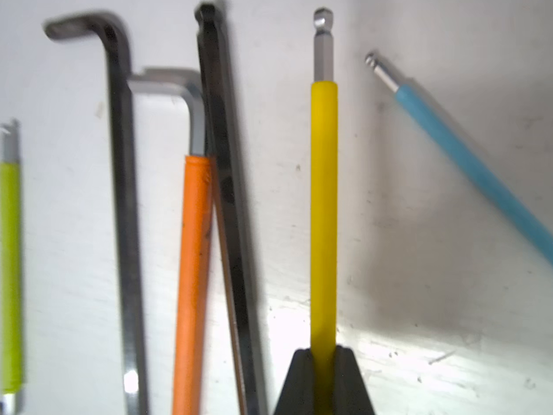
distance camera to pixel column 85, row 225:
0.167 meters.
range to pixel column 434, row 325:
0.111 meters.
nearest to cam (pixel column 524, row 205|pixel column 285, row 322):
Pixel column 524, row 205.
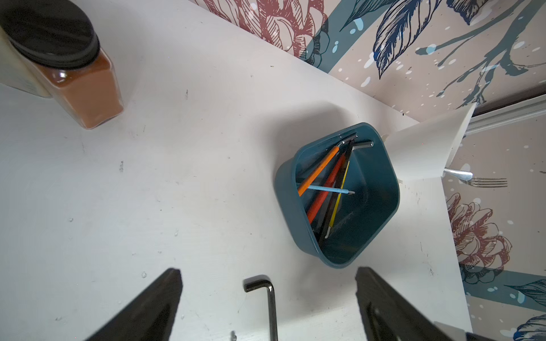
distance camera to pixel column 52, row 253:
0.170 meters.
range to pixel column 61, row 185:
0.181 meters.
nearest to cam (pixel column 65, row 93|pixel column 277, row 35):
Pixel column 65, row 93.
